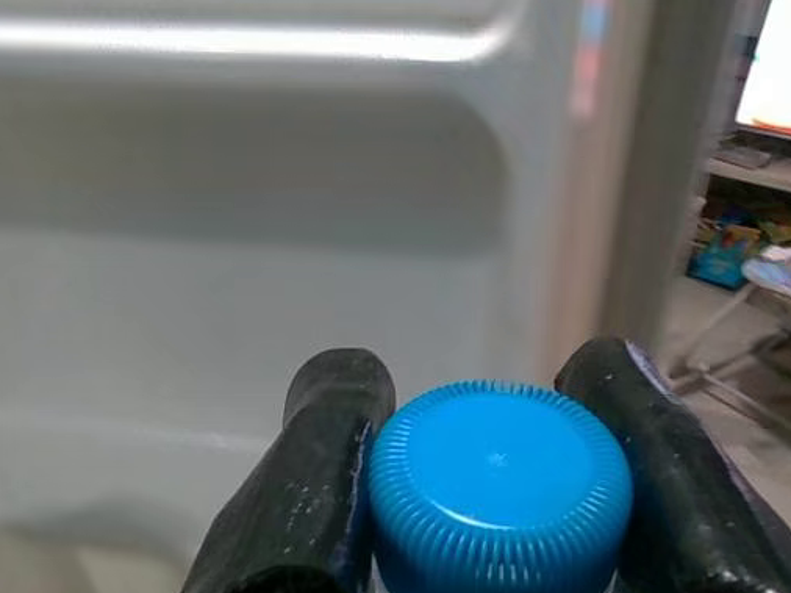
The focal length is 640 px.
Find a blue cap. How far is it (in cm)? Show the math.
Position in the image: (502, 487)
Edge pixels: (374, 514), (629, 514)
Size in the image = 629 - 374 = 255 px
Real size: about 2.7 cm
Distance from the camera = focal length * real size / size in the image = 640 * 2.7 / 255 = 6.8 cm
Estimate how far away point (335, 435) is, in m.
0.072
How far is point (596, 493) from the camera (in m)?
0.067
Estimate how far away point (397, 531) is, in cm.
6.6
